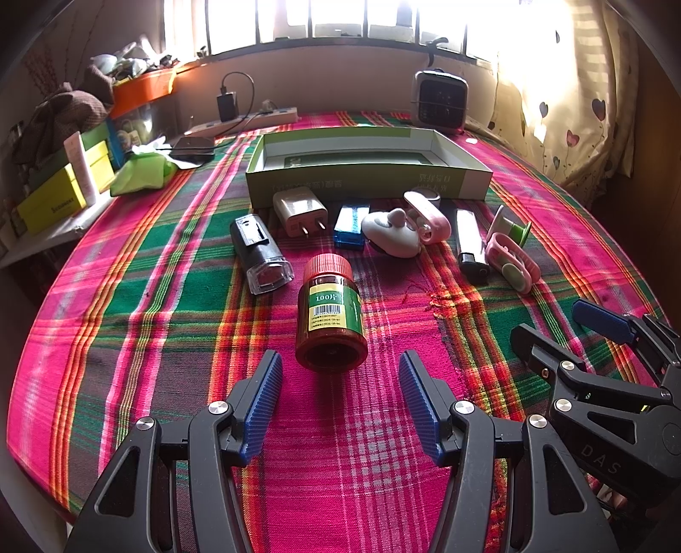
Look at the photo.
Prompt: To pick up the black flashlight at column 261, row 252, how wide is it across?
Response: ~2.5 cm.

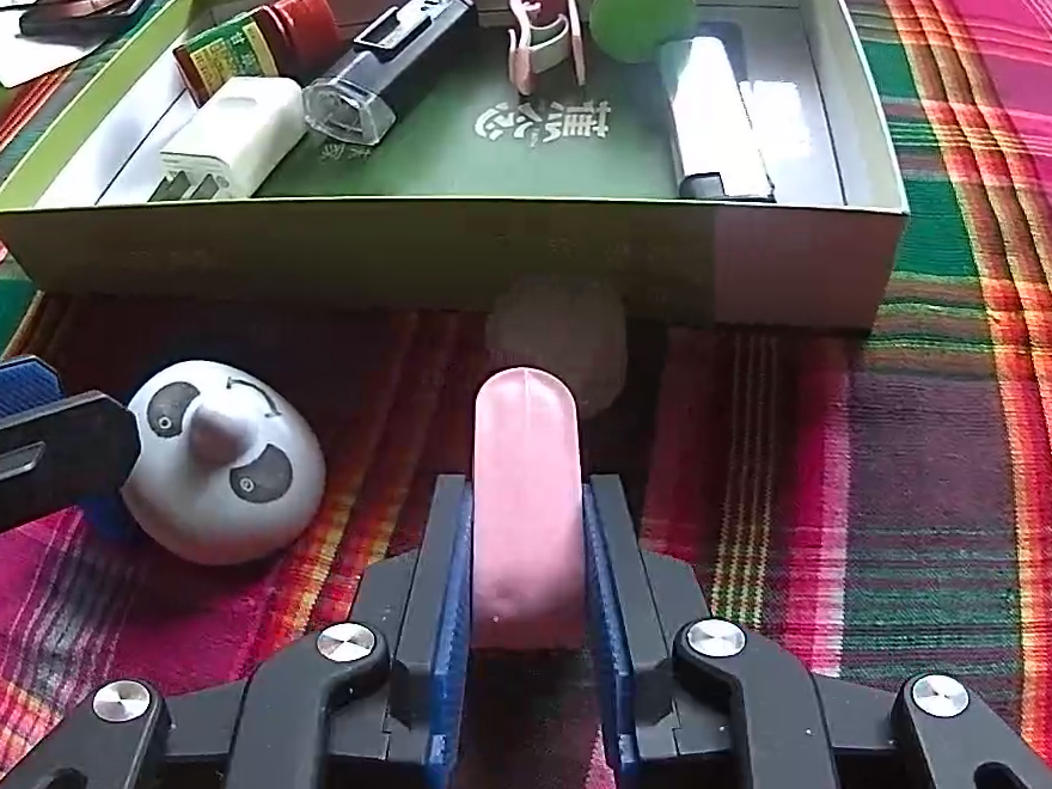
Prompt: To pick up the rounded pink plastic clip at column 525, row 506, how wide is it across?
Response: ~1.7 cm.

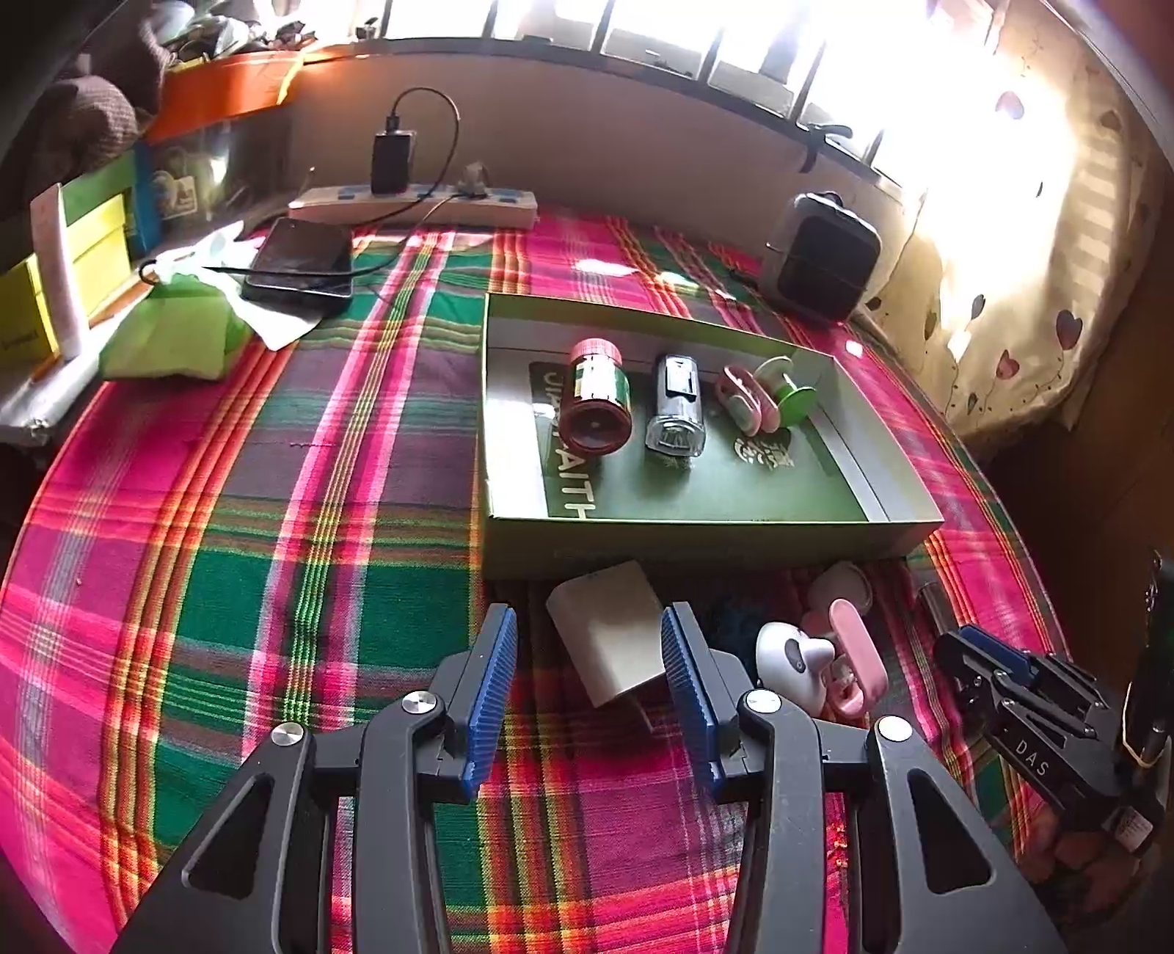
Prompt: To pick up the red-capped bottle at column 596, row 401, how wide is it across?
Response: ~2.9 cm.

